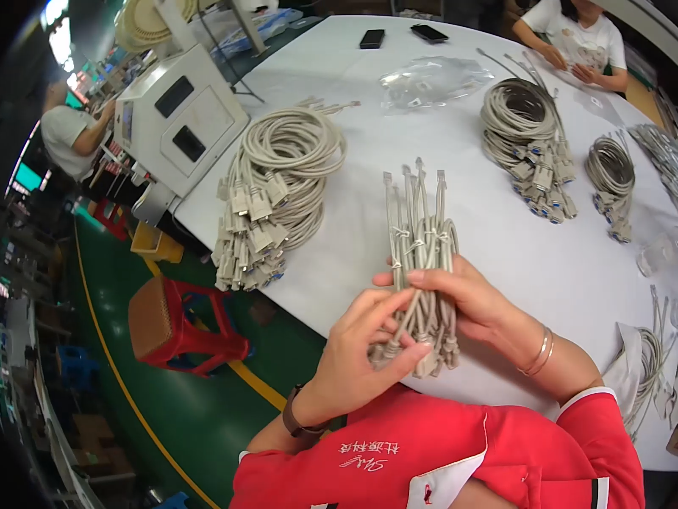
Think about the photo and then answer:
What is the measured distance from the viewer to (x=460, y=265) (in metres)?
0.247

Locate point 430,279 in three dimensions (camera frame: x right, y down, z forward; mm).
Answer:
(82, 23, 227)

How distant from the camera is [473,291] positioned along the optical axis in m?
0.217

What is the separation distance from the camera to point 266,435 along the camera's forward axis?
264 mm

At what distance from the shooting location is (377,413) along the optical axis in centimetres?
23.7

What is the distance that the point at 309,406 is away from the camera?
0.221m

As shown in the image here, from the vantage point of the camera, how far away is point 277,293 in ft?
1.501

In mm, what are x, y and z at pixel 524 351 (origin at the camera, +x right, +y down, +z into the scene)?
(199, 108, 217)

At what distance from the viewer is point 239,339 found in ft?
3.637

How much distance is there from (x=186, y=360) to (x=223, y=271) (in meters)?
0.974

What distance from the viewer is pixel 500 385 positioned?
0.307m

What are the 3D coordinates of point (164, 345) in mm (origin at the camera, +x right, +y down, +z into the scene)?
(-671, 343, 788)

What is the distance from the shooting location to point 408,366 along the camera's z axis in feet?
0.652
